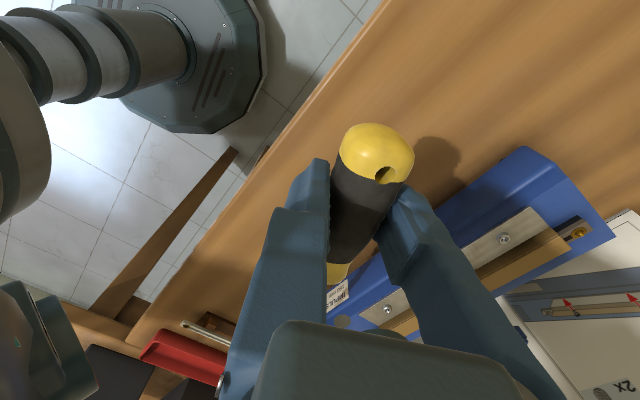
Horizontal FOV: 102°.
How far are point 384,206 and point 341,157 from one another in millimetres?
31

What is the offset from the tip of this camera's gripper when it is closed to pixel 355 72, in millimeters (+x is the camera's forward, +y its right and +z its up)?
(48, 25, 89)

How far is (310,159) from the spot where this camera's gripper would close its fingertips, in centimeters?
9.4

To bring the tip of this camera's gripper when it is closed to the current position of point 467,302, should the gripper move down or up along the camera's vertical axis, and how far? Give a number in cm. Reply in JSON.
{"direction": "down", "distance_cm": 4.1}

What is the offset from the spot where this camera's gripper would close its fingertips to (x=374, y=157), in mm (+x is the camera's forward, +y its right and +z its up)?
(-45, 20, 9)

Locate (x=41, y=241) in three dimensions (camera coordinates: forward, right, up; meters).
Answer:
(1.429, -1.516, -0.226)

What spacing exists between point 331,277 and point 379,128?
9.1 centimetres

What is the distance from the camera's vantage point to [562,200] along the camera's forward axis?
186 mm

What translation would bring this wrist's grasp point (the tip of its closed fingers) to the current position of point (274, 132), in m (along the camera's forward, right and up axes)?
(0.900, -0.184, 0.262)

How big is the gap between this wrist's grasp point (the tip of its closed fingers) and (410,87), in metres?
0.117

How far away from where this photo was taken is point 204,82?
769 millimetres

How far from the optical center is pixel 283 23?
851 mm

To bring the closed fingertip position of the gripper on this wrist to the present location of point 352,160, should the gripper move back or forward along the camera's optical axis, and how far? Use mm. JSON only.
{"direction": "back", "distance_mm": 40}

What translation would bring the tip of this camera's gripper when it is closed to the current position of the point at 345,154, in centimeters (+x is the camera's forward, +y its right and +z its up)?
(-3.6, 0.9, 1.2)

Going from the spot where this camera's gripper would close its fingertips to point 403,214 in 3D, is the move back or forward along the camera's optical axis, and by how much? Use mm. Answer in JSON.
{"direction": "back", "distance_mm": 28}

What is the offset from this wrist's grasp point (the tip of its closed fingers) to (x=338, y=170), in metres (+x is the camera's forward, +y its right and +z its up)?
(-0.030, 0.006, 0.006)

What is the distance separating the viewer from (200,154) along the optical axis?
3.655 ft

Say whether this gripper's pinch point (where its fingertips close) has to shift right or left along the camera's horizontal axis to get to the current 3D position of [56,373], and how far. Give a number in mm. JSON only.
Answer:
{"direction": "left", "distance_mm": 50}

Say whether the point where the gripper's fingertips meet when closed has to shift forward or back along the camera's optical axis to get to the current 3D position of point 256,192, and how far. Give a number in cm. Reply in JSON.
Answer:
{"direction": "forward", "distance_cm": 11.0}

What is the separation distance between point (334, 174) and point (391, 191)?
28 mm
